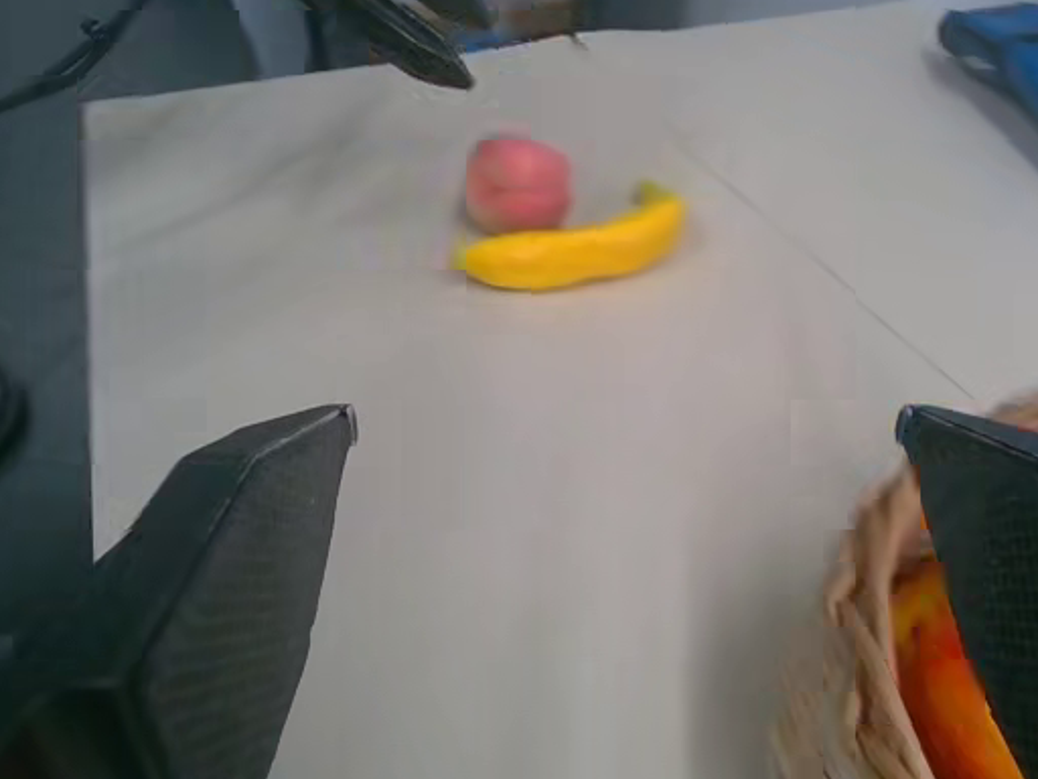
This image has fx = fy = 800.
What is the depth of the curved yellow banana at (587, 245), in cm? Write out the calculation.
Real span ≈ 12.2 cm
Opposite edges: (484, 282), (685, 211)
Span in the image = √((685 − 484)² + (282 − 211)²) = 213 px
Depth = focal length × real span / span in the image = 800 × 12.2 / 213 = 45.8 cm
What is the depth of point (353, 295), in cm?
41.7
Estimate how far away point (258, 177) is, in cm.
49.0
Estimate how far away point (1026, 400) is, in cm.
25.4
